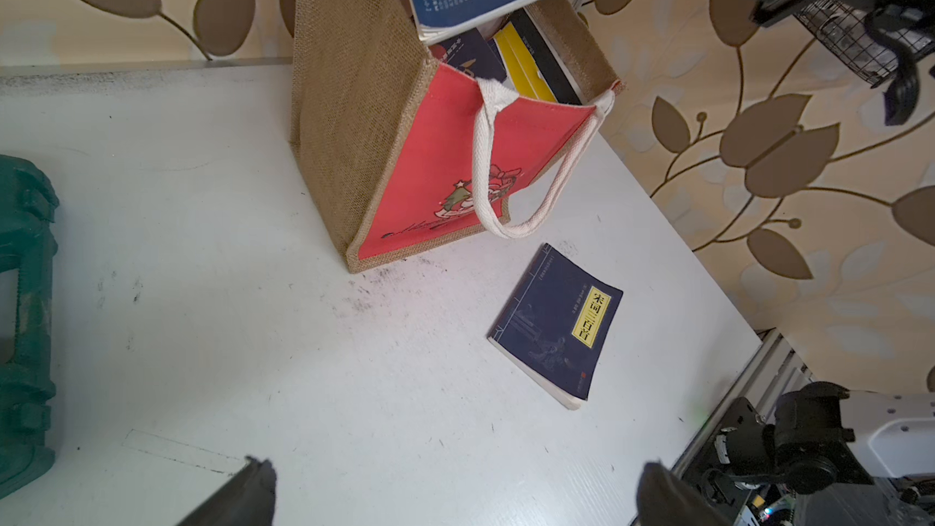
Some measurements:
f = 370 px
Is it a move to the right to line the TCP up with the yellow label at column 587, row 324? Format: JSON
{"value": true}

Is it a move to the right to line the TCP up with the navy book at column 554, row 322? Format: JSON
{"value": true}

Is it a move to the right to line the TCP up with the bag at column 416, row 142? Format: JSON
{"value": false}

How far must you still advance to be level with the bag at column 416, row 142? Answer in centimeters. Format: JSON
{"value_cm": 23.5}

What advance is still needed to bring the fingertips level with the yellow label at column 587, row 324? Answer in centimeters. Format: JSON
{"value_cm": 34.5}

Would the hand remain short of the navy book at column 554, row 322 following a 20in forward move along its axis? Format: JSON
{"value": false}

